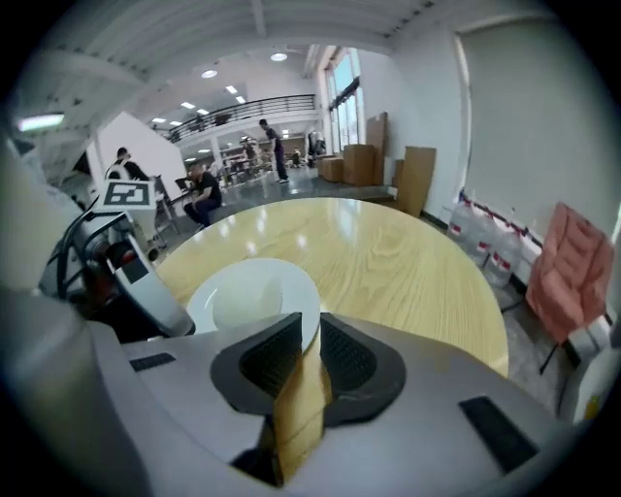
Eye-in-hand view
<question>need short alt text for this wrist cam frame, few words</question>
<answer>Robot gripper over a plate on a table</answer>
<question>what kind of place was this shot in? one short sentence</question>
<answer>It's a large, bright indoor space with high ceilings and an upper level with a railing.</answer>
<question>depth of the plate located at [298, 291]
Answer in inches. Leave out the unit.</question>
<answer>6.6</answer>
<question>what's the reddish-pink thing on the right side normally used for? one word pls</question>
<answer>Sitting</answer>
